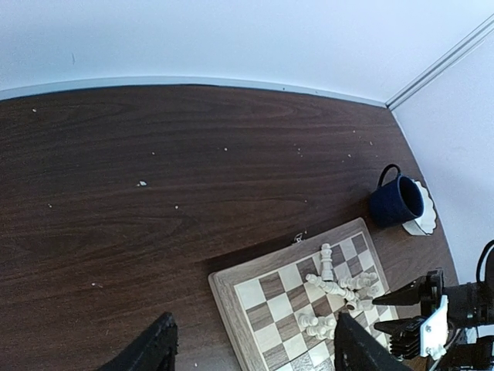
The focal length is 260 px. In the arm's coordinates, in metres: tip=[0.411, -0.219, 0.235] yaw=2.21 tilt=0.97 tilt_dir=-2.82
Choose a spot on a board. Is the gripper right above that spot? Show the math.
Board: pixel (261, 294)
Where the gripper would land: (176, 317)
Offset right in the image ≈ 0.099 m
Offset up in the image ≈ 0.034 m
Image right, in the arm's axes = (cos(yaw), sin(yaw)) = (cos(2.21), sin(2.21)) = (-0.597, 0.803)
Image up, in the arm's axes = (-sin(yaw), cos(yaw)) = (-0.803, -0.597)
Move = offset right · image right + offset up · image up = 0.099 · (-0.597, 0.803) + 0.034 · (-0.803, -0.597) = (-0.086, 0.059) m
Target = tip + move = (0.411, -0.219) + (-0.086, 0.059) = (0.325, -0.160) m
Length of the move = √((-0.086)² + 0.059²) = 0.104 m
Lined up (within 0.02 m)? 0.104 ≥ 0.02, so no
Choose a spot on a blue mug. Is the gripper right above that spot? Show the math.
Blue mug: pixel (397, 202)
Where the gripper would land: (176, 317)
Offset right in the image ≈ 0.349 m
Offset up in the image ≈ 0.185 m
Image right, in the arm's axes = (cos(yaw), sin(yaw)) = (cos(2.21), sin(2.21)) = (-0.597, 0.803)
Image up, in the arm's axes = (-sin(yaw), cos(yaw)) = (-0.803, -0.597)
Move = offset right · image right + offset up · image up = 0.349 · (-0.597, 0.803) + 0.185 · (-0.803, -0.597) = (-0.357, 0.170) m
Target = tip + move = (0.411, -0.219) + (-0.357, 0.170) = (0.054, -0.049) m
Length of the move = √((-0.357)² + 0.170²) = 0.395 m
Lined up (within 0.02 m)? 0.395 ≥ 0.02, so no
